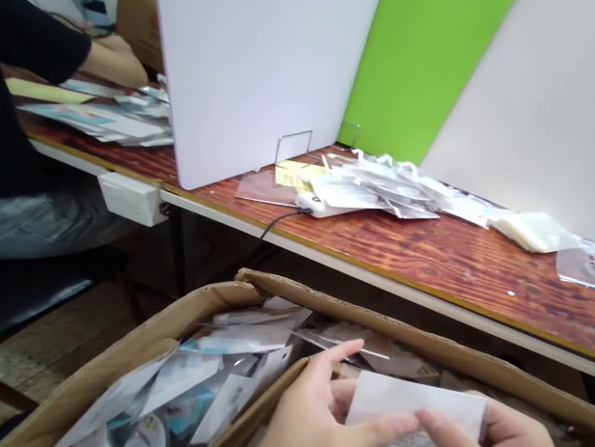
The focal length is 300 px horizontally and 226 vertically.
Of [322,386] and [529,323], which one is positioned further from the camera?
[529,323]

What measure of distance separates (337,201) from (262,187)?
6.34 inches

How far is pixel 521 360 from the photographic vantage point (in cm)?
107.6

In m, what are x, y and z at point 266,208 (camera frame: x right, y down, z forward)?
(-0.046, -0.030, 0.513)

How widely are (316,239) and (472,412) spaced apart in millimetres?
337

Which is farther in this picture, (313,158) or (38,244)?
(313,158)

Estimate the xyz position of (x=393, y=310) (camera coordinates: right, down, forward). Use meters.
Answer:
(0.417, 0.502, 1.210)

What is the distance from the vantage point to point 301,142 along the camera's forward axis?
0.758m

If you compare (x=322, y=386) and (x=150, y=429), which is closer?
(x=322, y=386)

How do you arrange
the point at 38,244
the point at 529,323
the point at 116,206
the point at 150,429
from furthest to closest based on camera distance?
the point at 38,244 > the point at 116,206 > the point at 529,323 > the point at 150,429

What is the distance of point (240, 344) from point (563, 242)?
68.8cm

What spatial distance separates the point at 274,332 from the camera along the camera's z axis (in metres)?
0.383

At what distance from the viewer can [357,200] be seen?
20.99 inches

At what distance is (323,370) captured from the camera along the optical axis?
0.644ft

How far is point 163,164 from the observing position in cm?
58.5

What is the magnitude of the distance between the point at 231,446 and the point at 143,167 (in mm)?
527

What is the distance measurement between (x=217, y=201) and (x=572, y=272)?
71.3cm

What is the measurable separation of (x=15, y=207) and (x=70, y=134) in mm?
189

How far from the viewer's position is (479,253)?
20.32 inches

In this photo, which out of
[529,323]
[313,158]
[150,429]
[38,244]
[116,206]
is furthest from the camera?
[313,158]

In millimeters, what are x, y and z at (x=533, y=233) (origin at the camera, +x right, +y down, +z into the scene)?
(490, 24, 563)

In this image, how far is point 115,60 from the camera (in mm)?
688

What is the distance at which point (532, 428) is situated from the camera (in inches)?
5.65
